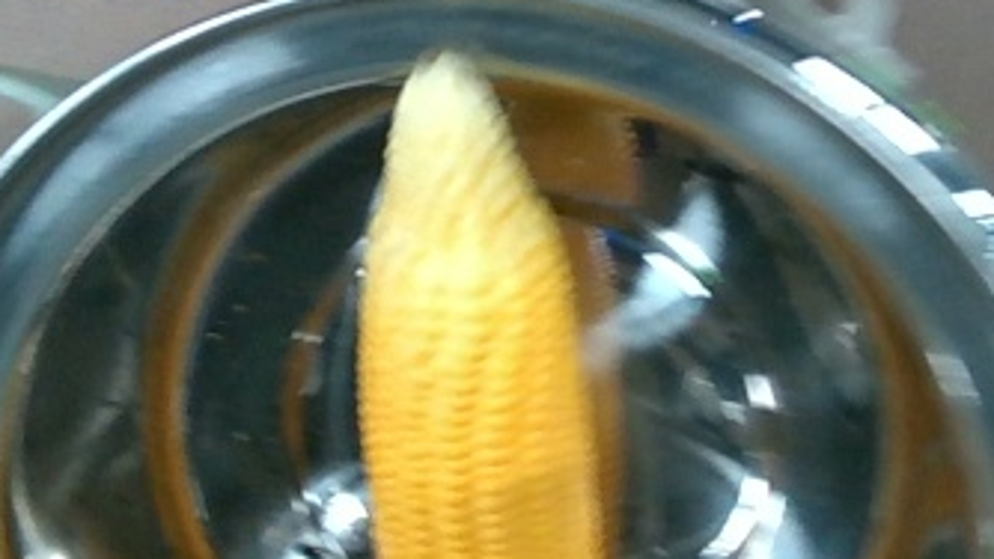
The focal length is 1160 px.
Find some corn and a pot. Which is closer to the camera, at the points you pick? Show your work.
Corn: pixel (474, 388), depth ≈ 23.3 cm
Pot: pixel (117, 355), depth ≈ 25.8 cm
Compare the depths: 23.3 < 25.8
Answer: corn
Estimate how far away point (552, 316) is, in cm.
23.4
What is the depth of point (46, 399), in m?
0.243
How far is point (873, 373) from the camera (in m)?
0.252
